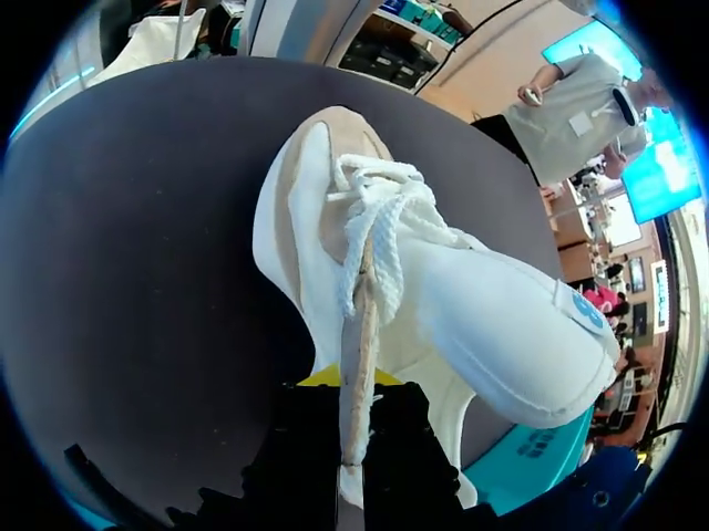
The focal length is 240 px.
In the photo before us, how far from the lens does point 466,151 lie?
0.37 m

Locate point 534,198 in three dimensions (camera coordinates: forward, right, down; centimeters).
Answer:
(51.6, 54.2, -21.6)

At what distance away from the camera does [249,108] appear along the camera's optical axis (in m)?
0.20

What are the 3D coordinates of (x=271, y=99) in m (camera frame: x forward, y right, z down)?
(0.218, -0.098, -0.211)

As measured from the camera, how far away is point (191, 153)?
6.57 inches

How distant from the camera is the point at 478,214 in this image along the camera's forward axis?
1.073 feet

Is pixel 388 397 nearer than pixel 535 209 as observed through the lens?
Yes

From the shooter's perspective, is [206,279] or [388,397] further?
[206,279]

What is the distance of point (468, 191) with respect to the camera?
0.33 m

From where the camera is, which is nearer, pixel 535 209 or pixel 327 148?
pixel 327 148

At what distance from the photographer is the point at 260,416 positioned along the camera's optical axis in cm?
15.0

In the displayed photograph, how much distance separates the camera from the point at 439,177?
0.996 ft

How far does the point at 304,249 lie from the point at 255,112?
206 mm

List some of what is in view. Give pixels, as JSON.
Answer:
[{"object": "sneaker", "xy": [444, 299]}]

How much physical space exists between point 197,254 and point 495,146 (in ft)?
2.19

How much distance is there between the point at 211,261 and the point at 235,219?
1.62 inches

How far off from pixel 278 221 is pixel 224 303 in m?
0.08

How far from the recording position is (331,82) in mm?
266
